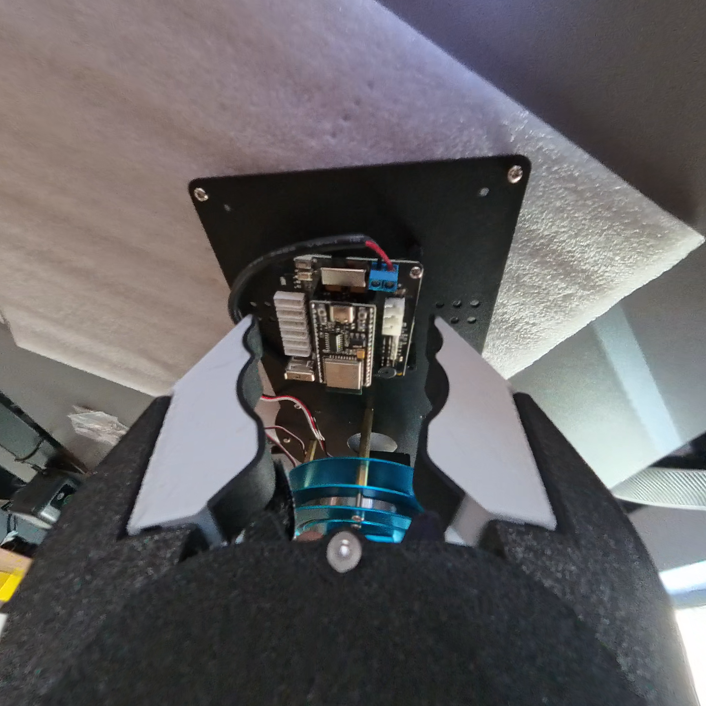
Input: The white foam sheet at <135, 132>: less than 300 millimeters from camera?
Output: Yes
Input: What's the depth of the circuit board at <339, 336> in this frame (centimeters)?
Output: It's 13.4 centimeters away.
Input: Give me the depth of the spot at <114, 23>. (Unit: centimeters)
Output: Approximately 10.2 centimeters.
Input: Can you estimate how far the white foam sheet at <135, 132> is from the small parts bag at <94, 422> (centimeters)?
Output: I'd say 30.6 centimeters.
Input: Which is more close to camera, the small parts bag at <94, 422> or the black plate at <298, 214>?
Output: Closer: the black plate
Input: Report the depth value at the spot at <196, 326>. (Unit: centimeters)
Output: Maybe 19.9 centimeters.
